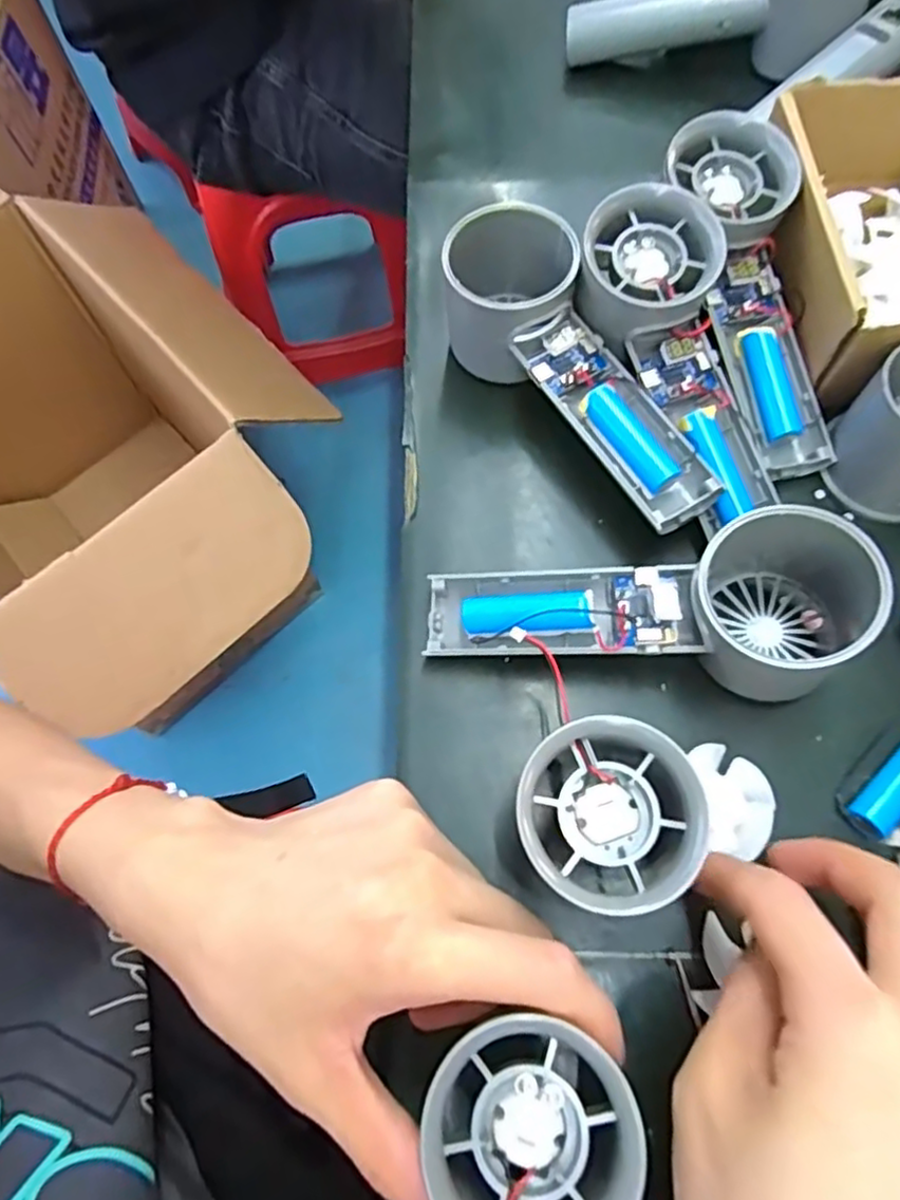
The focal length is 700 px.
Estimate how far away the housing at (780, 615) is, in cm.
25.6
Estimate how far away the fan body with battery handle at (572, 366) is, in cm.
29.9
